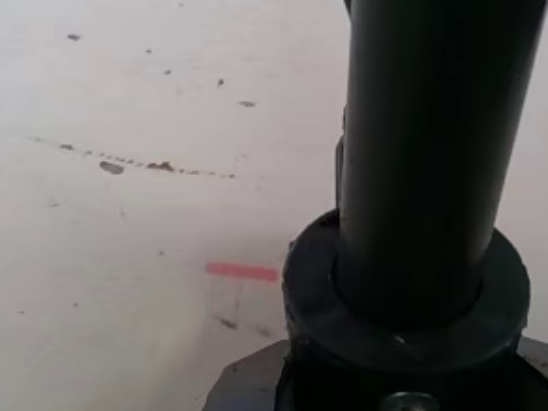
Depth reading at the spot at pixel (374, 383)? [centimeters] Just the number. 7.7
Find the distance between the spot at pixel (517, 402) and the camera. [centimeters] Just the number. 8.1
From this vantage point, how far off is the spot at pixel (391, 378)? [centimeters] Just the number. 7.6
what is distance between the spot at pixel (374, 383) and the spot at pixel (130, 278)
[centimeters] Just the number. 5.2
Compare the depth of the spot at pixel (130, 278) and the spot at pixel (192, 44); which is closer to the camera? spot at pixel (130, 278)
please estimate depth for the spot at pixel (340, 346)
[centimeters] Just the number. 7.8
